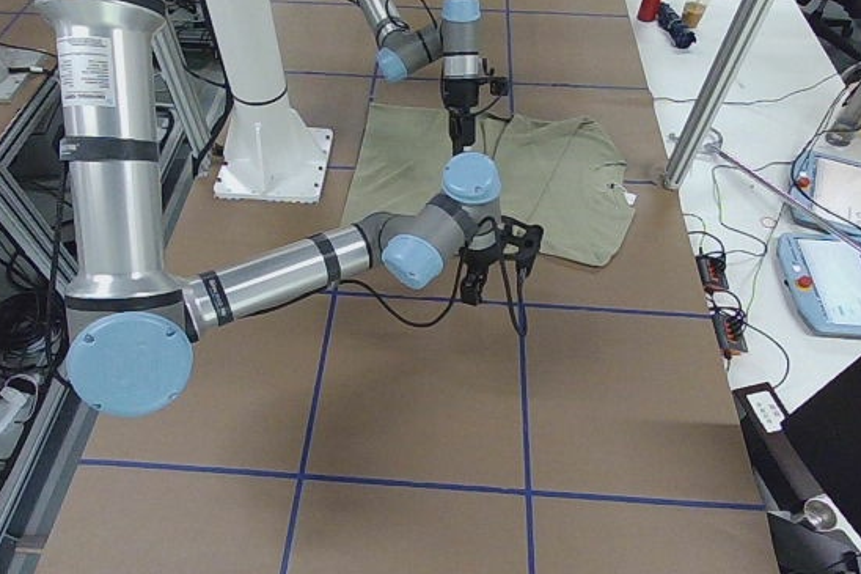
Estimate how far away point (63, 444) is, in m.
1.931
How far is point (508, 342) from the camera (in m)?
1.181
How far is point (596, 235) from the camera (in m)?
1.345
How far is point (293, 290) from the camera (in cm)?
82.4
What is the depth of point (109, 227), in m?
0.582
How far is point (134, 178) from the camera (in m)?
0.583
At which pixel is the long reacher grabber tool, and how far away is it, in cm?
(714, 145), 168.6 cm
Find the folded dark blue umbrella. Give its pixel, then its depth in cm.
(670, 19), 202.9 cm
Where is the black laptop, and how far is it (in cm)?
(846, 453), 89.7 cm
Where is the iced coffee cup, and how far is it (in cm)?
(695, 2), 202.4 cm
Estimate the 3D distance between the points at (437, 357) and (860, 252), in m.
1.099
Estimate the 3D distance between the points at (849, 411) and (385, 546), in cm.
74.2
